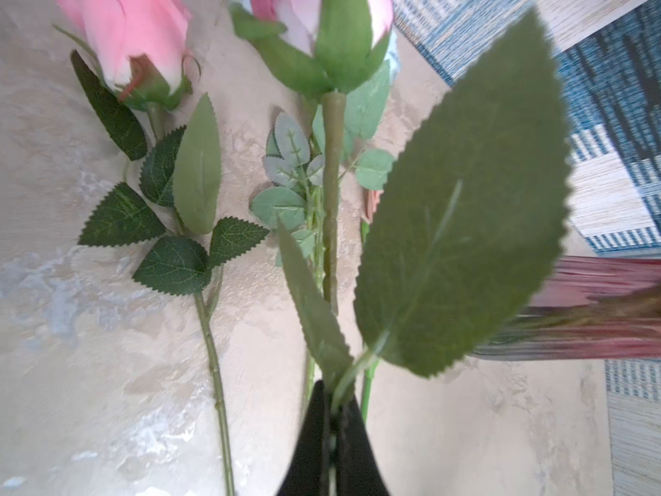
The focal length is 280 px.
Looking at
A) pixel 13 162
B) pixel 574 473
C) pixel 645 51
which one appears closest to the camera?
pixel 13 162

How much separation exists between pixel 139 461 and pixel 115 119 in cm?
16.4

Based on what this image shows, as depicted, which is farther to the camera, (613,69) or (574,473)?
(574,473)

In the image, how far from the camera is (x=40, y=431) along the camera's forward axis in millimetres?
129

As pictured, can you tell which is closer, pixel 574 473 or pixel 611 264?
pixel 611 264

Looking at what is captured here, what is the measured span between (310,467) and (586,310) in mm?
233

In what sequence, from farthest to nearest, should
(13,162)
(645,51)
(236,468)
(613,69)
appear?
(613,69) > (645,51) > (236,468) > (13,162)

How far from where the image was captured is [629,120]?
0.370m

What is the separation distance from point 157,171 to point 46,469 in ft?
0.447

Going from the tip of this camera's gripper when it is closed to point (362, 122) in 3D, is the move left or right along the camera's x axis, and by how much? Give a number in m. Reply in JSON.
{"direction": "right", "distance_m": 0.020}

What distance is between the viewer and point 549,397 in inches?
15.95

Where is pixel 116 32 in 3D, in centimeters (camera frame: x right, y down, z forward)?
(-10.0, -9.5, 13.1)

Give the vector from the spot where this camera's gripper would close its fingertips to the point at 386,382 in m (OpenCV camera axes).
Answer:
(0.045, 0.059, 0.142)

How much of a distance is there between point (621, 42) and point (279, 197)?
0.419 meters

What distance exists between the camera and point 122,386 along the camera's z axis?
0.478 feet

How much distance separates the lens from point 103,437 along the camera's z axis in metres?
0.140

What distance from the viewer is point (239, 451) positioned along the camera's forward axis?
171 millimetres

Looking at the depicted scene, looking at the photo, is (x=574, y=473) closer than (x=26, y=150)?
No

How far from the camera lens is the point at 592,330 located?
19.5cm

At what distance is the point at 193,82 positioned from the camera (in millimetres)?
183

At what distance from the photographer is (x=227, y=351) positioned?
0.174 meters

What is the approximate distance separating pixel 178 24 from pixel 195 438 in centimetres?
21.4

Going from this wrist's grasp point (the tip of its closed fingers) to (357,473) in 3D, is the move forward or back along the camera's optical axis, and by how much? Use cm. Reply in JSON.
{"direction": "back", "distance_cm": 3.6}

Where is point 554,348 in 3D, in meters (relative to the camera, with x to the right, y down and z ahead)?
(0.178, 0.075, 0.216)

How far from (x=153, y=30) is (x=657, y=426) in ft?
2.964

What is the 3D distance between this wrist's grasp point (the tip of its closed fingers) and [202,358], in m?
0.106

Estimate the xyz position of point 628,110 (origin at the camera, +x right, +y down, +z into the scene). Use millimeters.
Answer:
(405, -175, 358)
